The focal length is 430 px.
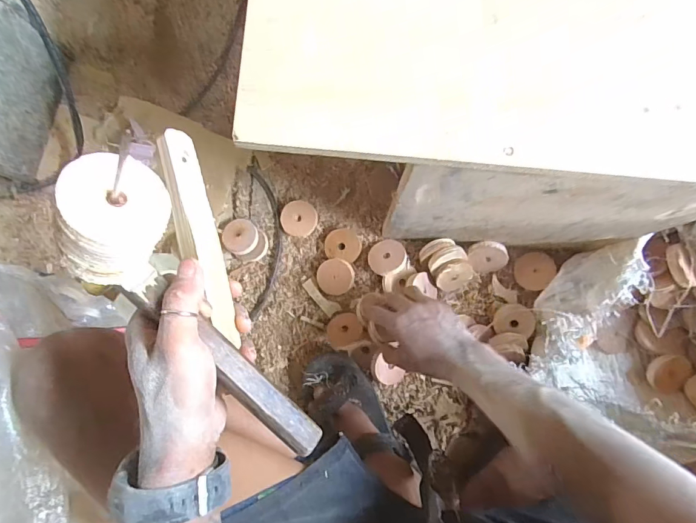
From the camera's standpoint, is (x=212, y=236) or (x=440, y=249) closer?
(x=212, y=236)

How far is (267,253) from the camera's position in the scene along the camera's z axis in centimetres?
63.7

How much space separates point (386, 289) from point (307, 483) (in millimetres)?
280

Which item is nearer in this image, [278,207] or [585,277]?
[585,277]

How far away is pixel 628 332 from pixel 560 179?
373mm

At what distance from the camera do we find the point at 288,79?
1.043 feet

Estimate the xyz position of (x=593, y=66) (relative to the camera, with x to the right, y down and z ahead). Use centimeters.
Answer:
(17.7, -14.0, 32.3)

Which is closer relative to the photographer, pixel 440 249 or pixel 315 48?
pixel 315 48

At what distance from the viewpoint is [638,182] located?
0.328m

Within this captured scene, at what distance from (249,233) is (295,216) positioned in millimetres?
71

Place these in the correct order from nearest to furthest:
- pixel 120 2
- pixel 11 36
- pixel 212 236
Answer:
pixel 212 236 < pixel 11 36 < pixel 120 2

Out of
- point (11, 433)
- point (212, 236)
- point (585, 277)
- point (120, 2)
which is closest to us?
point (212, 236)

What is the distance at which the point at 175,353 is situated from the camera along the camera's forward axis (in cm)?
23.8

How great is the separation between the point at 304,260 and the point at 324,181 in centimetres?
12.2

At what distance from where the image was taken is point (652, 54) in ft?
1.062

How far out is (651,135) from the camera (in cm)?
31.7

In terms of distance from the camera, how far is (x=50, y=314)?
0.480 m

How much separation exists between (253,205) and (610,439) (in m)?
0.517

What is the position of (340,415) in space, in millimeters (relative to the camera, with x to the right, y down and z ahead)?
(-10, 205, 560)

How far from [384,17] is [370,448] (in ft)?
1.497

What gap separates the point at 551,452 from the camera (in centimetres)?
33.6

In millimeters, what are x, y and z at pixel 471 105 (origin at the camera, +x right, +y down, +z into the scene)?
(88, -111, 316)

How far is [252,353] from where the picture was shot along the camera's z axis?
301 mm
